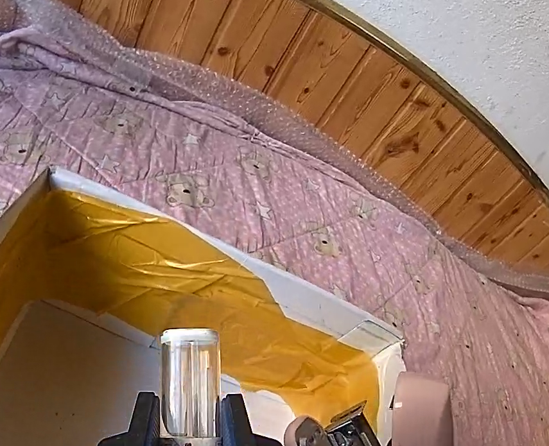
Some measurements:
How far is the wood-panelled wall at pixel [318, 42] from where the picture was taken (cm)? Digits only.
49
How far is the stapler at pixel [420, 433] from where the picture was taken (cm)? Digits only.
9
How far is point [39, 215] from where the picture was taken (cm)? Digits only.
17
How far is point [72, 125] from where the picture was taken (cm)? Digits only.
39
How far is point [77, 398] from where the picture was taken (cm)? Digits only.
20
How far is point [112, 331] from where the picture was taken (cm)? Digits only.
25
